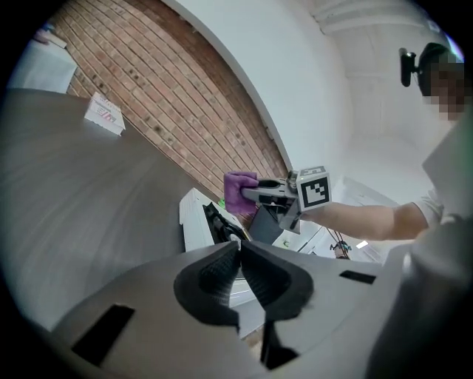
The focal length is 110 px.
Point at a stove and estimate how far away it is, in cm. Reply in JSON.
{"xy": [194, 223], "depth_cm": 25.0}
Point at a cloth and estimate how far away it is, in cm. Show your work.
Location: (238, 192)
Edge pixels: (241, 172), (241, 215)
Size in the image = 215 - 172 = 43 px
Real size ≈ 10.7 cm
Distance = focal length · real size / size in the image = 110 · 10.7 / 43 = 27.4 cm
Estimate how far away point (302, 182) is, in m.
0.185
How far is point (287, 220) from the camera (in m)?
0.246
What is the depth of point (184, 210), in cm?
31.1
